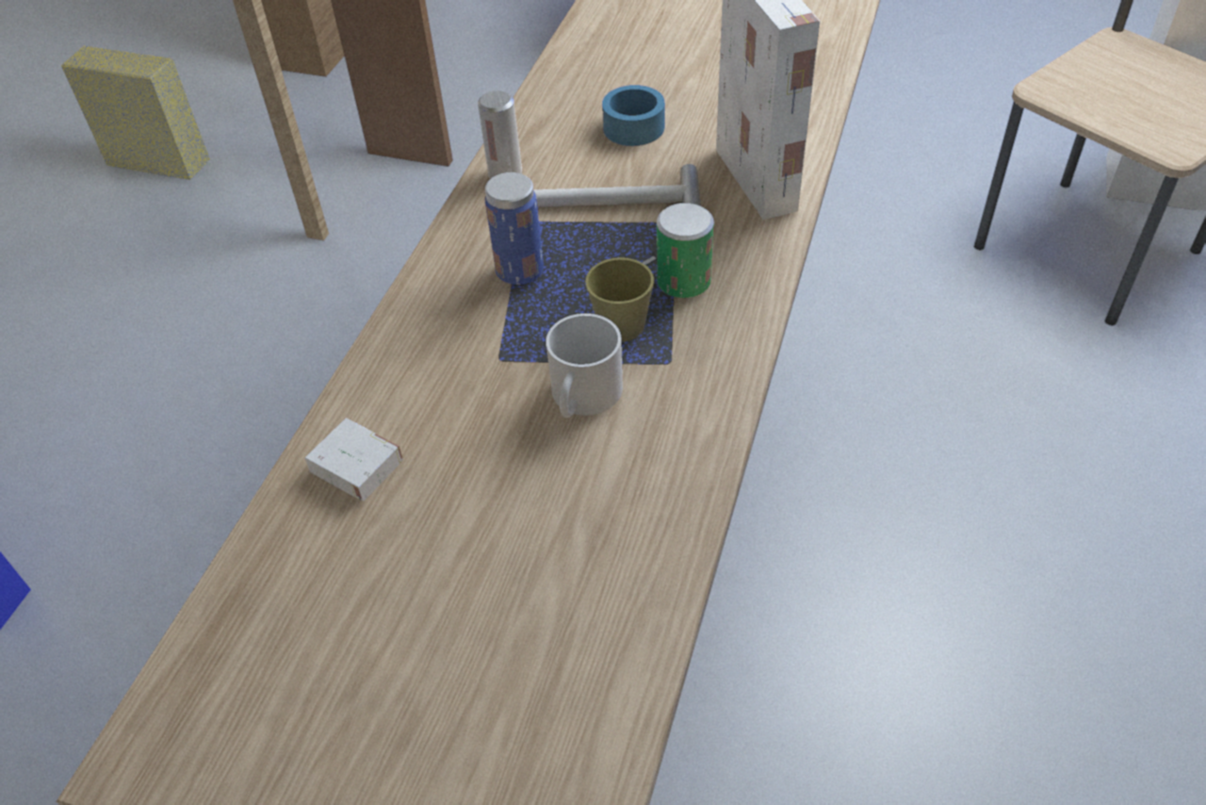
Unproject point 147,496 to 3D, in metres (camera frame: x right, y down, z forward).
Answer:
(-0.997, 0.205, 2.373)

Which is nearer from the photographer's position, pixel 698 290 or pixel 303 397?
pixel 698 290

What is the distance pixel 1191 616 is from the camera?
6.802 ft

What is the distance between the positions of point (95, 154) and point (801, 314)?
7.079ft

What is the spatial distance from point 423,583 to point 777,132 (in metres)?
0.767

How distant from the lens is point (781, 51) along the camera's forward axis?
1.381 metres

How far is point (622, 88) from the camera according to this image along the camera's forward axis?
1741 millimetres

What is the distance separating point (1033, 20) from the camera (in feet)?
11.609

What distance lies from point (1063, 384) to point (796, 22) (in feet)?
4.738

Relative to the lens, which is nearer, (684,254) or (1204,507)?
(684,254)

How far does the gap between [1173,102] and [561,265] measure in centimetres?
165.9

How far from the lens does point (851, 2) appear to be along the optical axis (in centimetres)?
198.6

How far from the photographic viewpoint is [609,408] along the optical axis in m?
1.347

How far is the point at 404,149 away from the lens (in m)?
3.132

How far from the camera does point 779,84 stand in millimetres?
1416

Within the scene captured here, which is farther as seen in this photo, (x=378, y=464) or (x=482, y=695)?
(x=378, y=464)

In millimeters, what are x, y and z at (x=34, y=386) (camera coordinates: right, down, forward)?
(-1369, -37, 2611)
